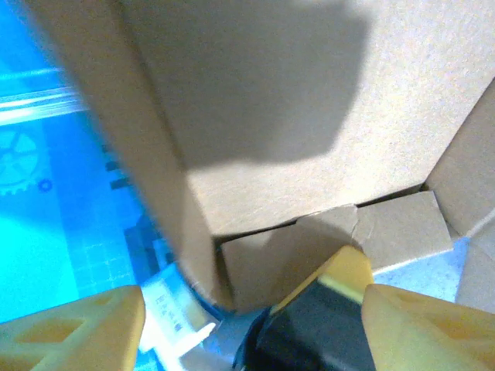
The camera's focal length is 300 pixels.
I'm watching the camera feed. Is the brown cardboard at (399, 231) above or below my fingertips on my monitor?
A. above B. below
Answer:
A
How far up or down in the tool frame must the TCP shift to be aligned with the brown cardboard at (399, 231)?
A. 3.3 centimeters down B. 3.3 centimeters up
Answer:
A
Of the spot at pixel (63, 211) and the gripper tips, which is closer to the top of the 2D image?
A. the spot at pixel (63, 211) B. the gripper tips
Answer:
A
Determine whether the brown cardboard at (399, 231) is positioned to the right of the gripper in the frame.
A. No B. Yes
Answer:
B
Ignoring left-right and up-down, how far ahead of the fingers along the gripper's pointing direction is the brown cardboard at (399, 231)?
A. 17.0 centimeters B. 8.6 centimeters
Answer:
B
